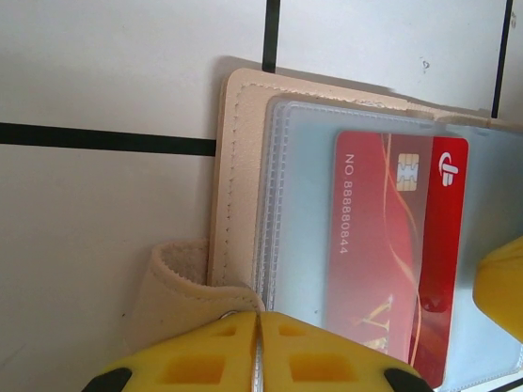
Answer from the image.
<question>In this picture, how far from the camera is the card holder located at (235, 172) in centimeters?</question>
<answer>9.2 cm</answer>
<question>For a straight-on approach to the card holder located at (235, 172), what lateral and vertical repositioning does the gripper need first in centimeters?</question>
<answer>Left by 0.6 cm and up by 3.6 cm</answer>
